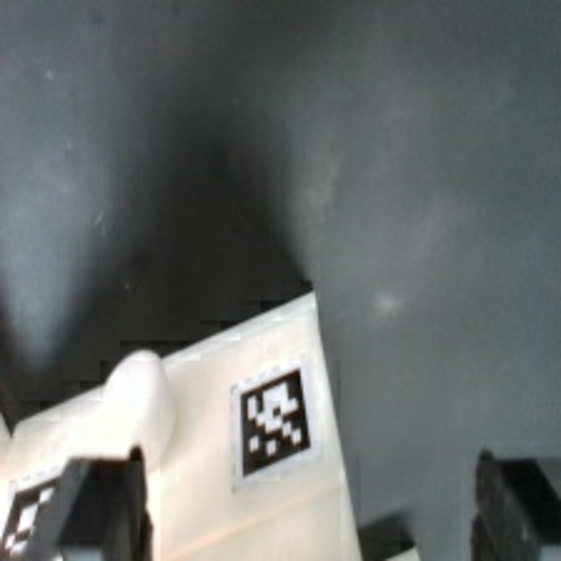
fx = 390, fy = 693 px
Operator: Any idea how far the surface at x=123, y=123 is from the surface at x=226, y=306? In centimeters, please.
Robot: Approx. 4.8 centimeters.
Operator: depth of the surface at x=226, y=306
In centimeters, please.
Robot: Approx. 14.3 centimeters.
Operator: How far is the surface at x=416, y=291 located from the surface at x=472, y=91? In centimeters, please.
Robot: Approx. 4.4 centimeters.
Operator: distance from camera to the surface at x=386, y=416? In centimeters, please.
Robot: Approx. 17.0 centimeters.
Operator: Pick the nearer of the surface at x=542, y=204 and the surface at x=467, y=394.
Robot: The surface at x=542, y=204.
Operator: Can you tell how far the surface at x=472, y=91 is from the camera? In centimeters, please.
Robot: Approx. 13.0 centimeters.
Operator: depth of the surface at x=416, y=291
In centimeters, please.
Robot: Approx. 15.2 centimeters.
